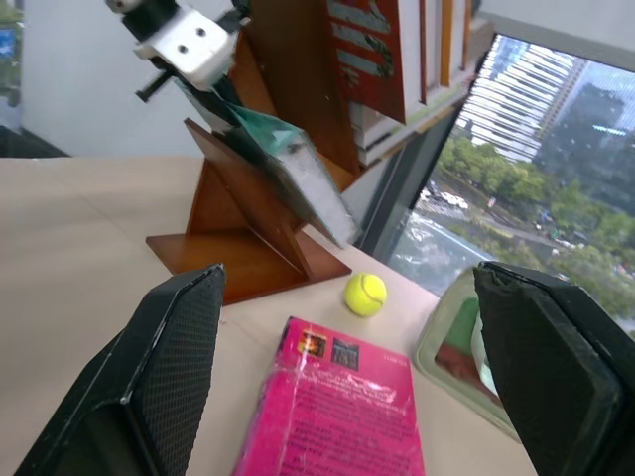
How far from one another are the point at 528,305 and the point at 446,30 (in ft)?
1.145

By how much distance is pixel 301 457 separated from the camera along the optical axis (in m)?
0.278

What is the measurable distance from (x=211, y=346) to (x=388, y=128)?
0.428 metres

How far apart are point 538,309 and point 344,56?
0.348 m

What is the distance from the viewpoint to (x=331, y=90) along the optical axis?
415 mm

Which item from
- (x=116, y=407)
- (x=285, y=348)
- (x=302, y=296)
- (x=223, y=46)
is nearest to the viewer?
(x=116, y=407)

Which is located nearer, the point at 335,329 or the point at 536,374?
the point at 536,374

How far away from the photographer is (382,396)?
1.167 ft

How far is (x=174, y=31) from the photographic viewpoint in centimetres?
27.0

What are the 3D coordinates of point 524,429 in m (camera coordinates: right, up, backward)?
(0.041, -0.038, -0.076)

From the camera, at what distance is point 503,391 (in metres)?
0.085

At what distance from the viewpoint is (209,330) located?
9.2 centimetres

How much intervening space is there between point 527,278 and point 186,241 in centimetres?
48.9

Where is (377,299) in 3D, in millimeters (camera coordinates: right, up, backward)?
(88, -84, -529)

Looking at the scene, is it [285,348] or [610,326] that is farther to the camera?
[285,348]

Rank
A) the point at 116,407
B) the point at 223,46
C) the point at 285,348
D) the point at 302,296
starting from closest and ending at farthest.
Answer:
the point at 116,407
the point at 223,46
the point at 285,348
the point at 302,296

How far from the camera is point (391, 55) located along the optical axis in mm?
327

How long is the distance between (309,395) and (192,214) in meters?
0.309

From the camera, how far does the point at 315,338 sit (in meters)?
0.403

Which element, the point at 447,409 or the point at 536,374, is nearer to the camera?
the point at 536,374

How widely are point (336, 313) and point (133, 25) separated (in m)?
0.390

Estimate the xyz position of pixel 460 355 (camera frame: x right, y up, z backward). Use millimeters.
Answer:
(174, -138, -455)

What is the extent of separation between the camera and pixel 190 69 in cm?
26.7
